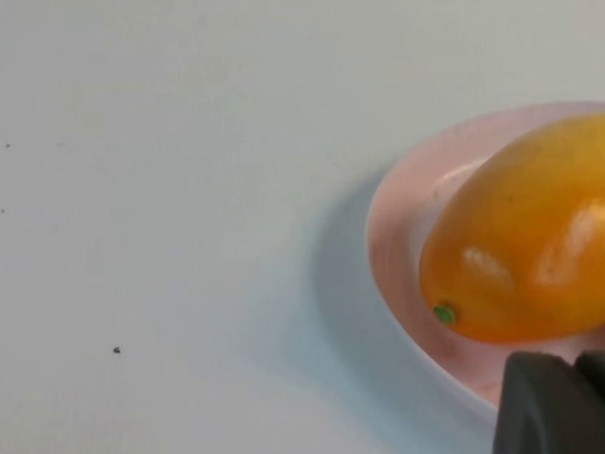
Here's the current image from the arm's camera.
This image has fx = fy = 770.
Looking at this photo, what's the depth of the spot at (537,45) in meters?
Answer: 0.440 metres
please estimate depth for the spot at (71,144)
I need it in meters.
Answer: 0.388 metres
Seen from the camera, which is farther off, the spot at (121,285) or the spot at (495,260)?
Answer: The spot at (121,285)
Which of the spot at (69,375) and the spot at (301,237) is at the greater distance from the camera?
Answer: The spot at (301,237)
Depth to the spot at (212,181), please. I need it in meters.
Answer: 0.360 metres
